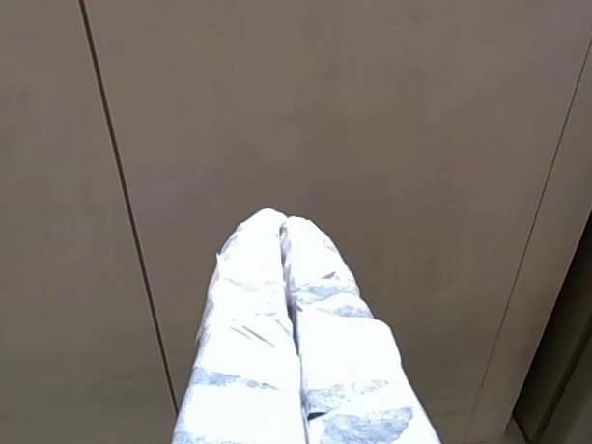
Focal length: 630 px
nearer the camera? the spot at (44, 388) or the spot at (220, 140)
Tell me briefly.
The nearer one is the spot at (220, 140).
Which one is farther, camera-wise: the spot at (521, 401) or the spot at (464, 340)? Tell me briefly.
That's the spot at (521, 401).
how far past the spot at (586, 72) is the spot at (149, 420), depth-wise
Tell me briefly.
My estimate is 0.241 m.
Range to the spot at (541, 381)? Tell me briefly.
Approximately 0.968 m.
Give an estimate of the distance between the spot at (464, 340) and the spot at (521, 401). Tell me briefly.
0.240 m or so.
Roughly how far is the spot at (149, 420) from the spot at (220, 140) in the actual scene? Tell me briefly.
Straight line: 0.483 m.
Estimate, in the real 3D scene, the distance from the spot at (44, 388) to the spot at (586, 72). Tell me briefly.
Approximately 0.746 m.
